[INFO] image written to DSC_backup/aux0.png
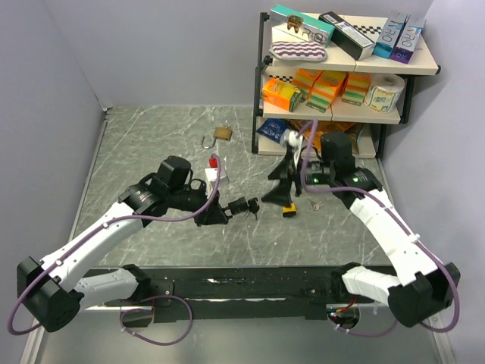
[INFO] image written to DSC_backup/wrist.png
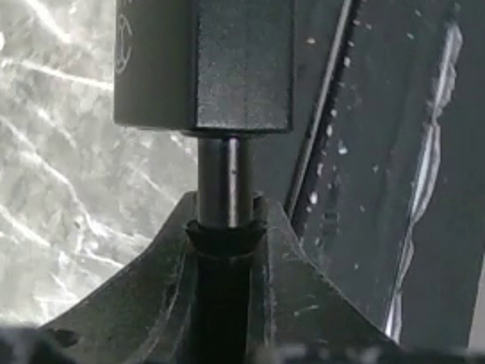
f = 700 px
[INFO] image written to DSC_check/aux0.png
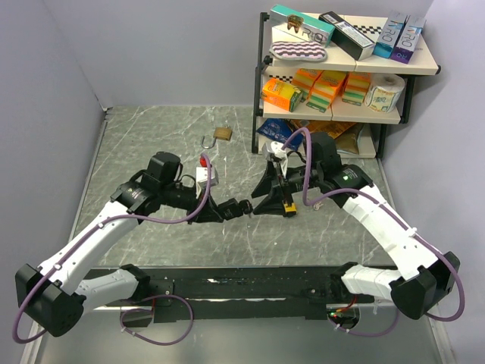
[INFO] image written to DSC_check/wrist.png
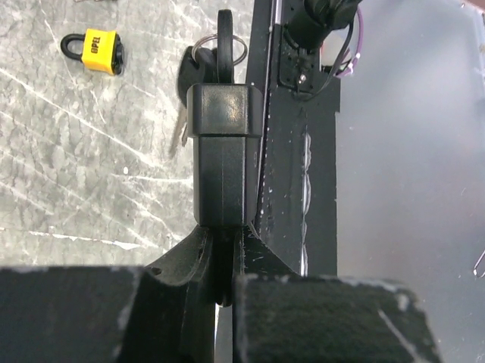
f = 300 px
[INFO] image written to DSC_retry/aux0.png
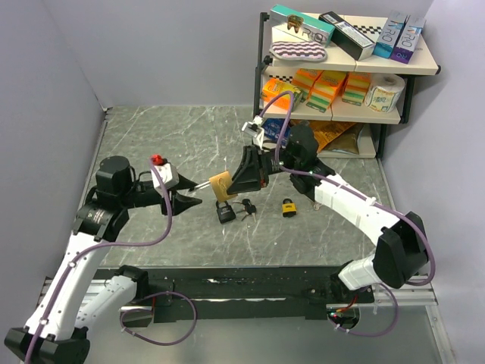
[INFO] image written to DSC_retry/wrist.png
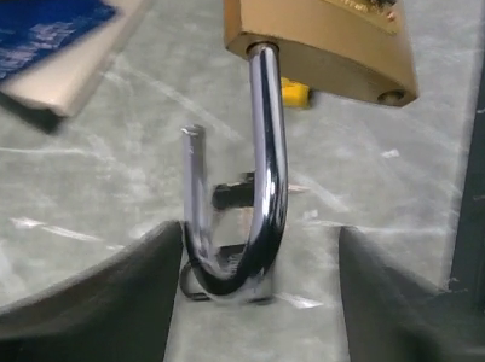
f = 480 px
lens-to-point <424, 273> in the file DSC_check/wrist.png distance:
45cm
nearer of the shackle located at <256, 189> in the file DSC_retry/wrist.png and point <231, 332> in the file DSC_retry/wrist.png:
the shackle located at <256, 189> in the file DSC_retry/wrist.png
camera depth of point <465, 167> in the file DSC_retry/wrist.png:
46cm
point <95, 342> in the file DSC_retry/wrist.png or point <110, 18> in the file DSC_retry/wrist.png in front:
point <95, 342> in the file DSC_retry/wrist.png
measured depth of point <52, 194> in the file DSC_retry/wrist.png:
52cm
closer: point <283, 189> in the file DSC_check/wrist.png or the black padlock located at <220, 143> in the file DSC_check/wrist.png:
the black padlock located at <220, 143> in the file DSC_check/wrist.png
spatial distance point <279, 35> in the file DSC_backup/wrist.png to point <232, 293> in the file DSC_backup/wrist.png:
4cm
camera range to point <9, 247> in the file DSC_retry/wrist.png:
50cm
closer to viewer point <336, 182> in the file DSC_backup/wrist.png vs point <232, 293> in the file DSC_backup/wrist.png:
point <232, 293> in the file DSC_backup/wrist.png
